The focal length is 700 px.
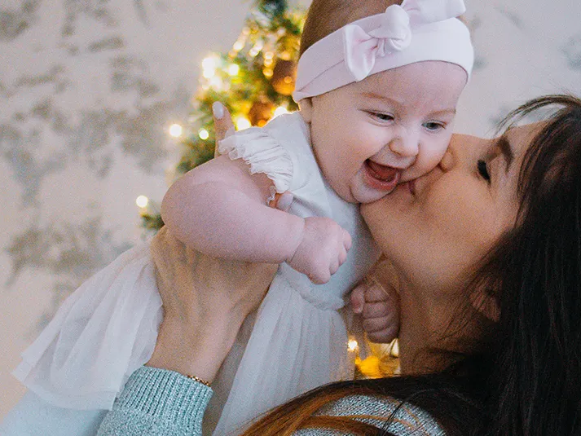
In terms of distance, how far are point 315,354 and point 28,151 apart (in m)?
2.22

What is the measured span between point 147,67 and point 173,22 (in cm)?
23

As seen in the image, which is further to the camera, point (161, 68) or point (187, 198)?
point (161, 68)

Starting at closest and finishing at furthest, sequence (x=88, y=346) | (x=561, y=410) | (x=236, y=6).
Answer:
(x=561, y=410) → (x=88, y=346) → (x=236, y=6)

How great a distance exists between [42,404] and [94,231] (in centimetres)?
193

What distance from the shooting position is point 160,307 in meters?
1.25

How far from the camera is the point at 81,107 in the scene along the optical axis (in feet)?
9.98

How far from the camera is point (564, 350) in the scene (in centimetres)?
93

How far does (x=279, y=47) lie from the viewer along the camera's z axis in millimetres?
2019

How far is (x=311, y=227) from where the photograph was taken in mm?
1077

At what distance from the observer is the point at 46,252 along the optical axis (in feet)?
9.96

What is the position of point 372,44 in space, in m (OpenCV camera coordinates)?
(0.13, -0.28, 1.11)

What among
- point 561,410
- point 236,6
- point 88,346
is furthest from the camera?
point 236,6

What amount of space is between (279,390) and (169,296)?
251 mm

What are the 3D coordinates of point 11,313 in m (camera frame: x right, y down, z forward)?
(-1.18, 0.40, 2.98)

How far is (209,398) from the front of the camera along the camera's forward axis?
113 cm

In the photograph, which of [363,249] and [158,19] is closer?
[363,249]

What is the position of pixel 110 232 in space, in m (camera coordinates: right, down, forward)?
(-0.78, 0.06, 3.06)

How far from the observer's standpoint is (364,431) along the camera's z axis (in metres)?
0.90

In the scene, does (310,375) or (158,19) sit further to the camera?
(158,19)

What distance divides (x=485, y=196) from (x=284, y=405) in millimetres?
433

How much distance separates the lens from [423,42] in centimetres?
113

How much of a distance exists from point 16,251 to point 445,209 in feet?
7.87
